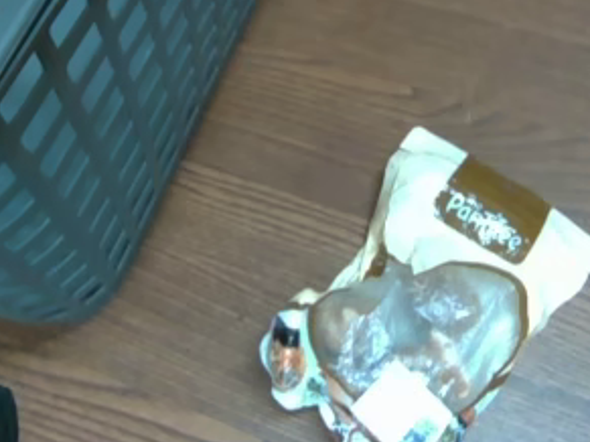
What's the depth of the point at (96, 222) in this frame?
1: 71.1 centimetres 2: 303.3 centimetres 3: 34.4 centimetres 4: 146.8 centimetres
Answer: 3
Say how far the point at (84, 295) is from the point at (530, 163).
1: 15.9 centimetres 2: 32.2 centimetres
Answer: 2
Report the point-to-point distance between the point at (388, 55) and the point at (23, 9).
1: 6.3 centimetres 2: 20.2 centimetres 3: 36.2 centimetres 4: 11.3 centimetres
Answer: 3
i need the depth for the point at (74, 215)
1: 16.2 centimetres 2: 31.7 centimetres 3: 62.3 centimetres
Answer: 2
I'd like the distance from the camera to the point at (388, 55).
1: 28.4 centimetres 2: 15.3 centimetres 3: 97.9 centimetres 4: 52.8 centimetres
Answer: 4
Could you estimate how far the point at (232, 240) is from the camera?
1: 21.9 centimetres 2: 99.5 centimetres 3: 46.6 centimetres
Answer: 3
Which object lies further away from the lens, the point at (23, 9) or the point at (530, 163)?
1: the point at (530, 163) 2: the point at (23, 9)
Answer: 1
